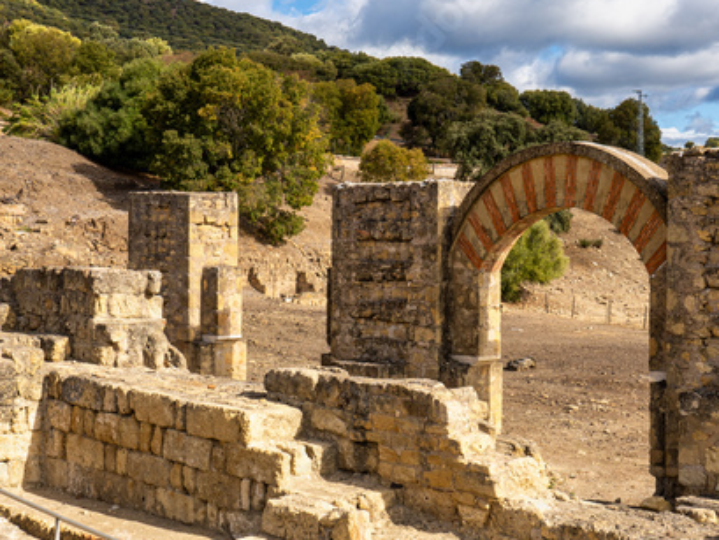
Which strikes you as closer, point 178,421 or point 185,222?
point 178,421

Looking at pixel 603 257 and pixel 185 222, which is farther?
pixel 603 257

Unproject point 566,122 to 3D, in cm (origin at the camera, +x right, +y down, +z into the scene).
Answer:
(1168, -832, 5605)

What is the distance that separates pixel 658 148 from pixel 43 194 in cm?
3503

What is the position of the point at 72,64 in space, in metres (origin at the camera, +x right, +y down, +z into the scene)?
(-13.65, -9.82, 47.80)

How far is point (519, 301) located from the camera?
102 ft

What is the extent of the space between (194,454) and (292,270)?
23670mm

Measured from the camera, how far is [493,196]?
11381mm

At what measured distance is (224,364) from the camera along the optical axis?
56.2 feet

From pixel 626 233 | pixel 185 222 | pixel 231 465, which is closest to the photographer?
pixel 231 465

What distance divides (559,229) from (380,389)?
3155 cm

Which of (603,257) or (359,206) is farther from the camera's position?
(603,257)

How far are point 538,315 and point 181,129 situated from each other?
44.3ft

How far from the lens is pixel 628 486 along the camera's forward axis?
1177cm

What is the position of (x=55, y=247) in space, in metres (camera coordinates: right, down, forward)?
(-7.87, -0.60, 26.07)

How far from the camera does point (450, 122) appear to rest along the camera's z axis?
53306 mm

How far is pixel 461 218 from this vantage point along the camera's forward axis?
1166cm

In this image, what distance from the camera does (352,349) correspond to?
12710 millimetres

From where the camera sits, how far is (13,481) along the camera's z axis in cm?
895

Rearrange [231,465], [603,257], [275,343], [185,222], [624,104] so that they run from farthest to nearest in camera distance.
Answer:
[624,104] > [603,257] > [275,343] > [185,222] > [231,465]

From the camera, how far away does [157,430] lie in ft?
26.8

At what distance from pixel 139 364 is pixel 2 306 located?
2.09 meters

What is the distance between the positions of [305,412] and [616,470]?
19.5ft
